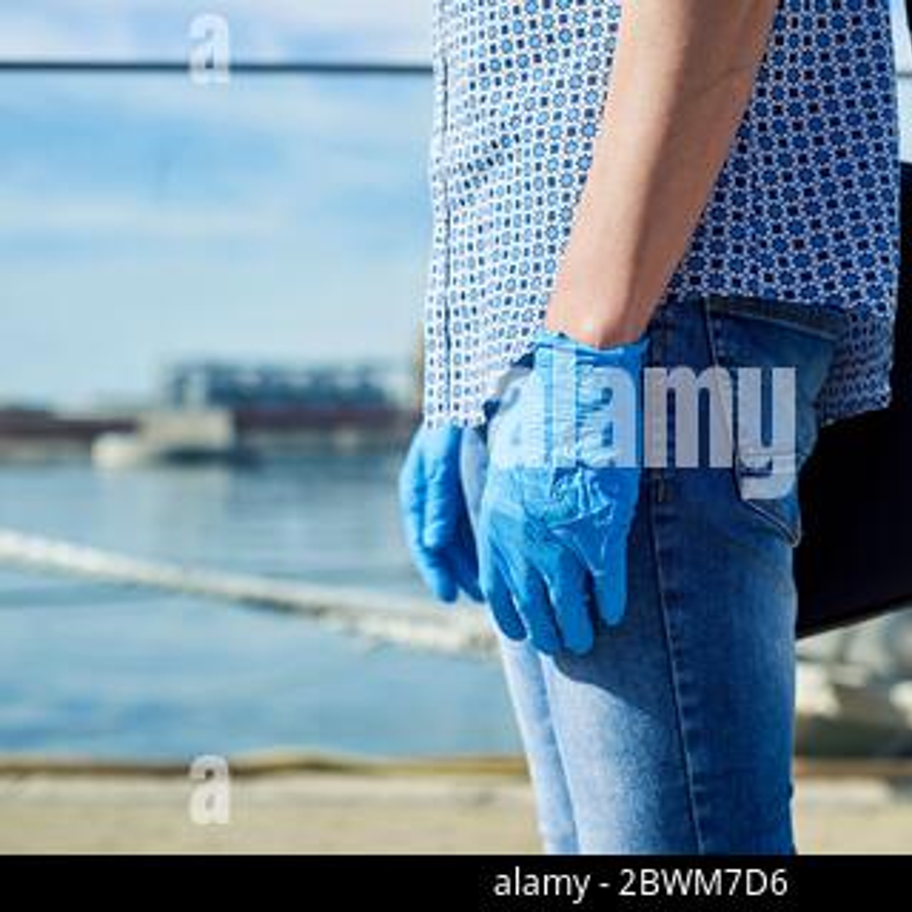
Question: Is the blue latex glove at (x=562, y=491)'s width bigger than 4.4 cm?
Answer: yes

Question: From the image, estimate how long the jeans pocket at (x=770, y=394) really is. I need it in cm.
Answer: 15 cm or so.

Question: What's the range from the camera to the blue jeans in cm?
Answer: 167 cm or so.

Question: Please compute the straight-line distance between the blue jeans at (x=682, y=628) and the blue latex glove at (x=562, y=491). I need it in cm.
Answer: 11 cm or so.

